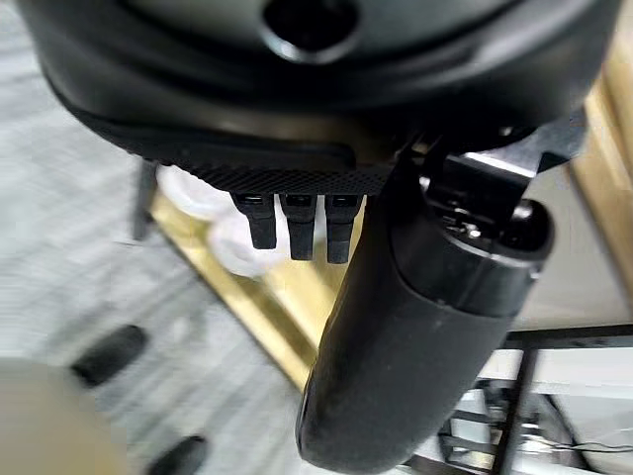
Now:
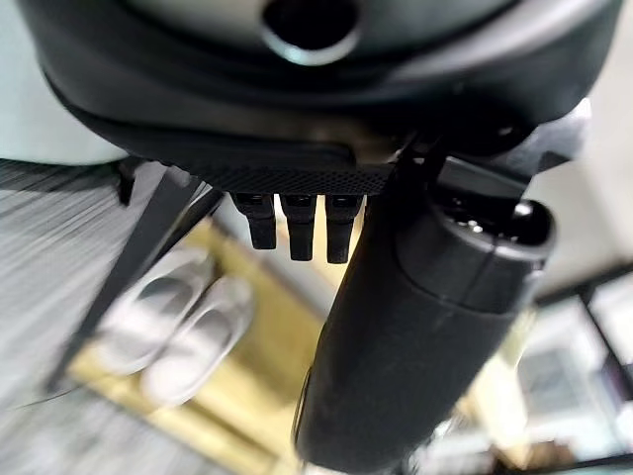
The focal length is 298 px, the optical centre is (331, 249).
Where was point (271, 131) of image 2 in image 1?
on the gripper
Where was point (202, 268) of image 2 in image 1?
hidden
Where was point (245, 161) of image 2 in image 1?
on the gripper
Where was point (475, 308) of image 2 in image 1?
on the gripper
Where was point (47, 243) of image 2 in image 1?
hidden
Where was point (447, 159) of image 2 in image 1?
on the gripper
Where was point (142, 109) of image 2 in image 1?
on the gripper
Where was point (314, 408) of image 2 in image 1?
on the gripper
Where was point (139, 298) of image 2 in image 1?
hidden
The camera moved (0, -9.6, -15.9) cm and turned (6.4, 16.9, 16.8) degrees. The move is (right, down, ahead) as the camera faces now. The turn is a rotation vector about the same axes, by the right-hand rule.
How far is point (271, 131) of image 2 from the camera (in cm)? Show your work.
In image 1: it moves with the camera, so can't triangulate
Depth by eye ≈ 5.5 cm
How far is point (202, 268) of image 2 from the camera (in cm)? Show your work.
In image 1: hidden, so can't triangulate
Depth by eye ≈ 51.2 cm
